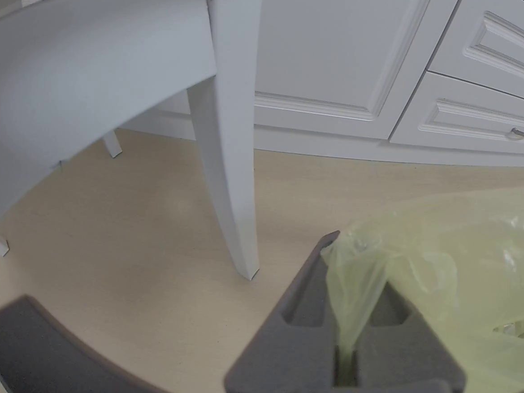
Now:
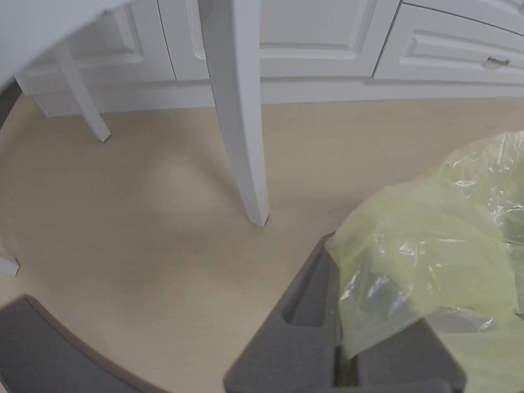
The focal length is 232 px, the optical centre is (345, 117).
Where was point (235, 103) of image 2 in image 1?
[223, 188]
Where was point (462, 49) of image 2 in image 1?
[485, 119]
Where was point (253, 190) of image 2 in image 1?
[240, 252]
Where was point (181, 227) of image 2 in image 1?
[169, 261]
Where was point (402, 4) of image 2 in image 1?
[427, 72]
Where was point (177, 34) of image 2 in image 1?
hidden
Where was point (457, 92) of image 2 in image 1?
[476, 160]
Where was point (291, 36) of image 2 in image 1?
[309, 92]
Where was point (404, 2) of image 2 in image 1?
[430, 69]
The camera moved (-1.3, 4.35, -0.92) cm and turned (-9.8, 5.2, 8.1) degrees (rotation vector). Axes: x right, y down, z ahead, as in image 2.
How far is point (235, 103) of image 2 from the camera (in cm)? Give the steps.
Match in image 1: (223, 188)
Lens distortion: too large to triangulate
Estimated depth ≈ 14.4 cm
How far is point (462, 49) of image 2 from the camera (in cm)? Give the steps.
Match in image 1: (485, 119)
Lens distortion: too large to triangulate
Estimated depth ≈ 52.5 cm
